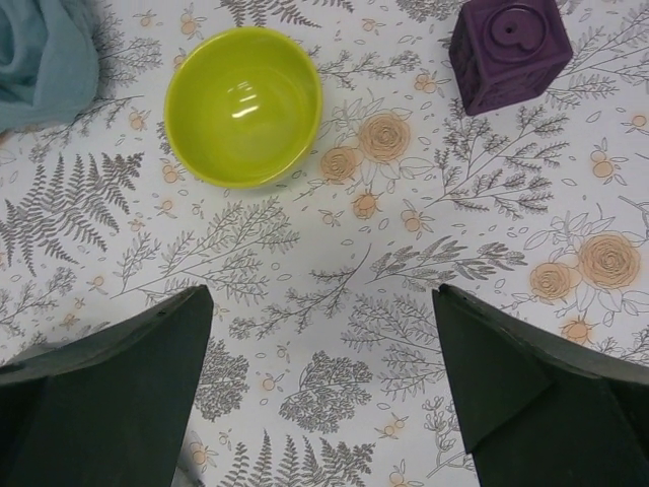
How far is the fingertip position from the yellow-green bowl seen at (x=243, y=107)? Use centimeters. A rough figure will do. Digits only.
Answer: 20
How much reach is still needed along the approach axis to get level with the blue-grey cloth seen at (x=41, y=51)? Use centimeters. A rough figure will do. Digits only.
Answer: 23
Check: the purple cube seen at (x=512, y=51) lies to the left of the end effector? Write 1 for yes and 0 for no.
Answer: 0
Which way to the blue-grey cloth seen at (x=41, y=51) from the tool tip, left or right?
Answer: left
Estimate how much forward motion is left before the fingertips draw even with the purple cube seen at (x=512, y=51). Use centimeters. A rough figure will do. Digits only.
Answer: 17
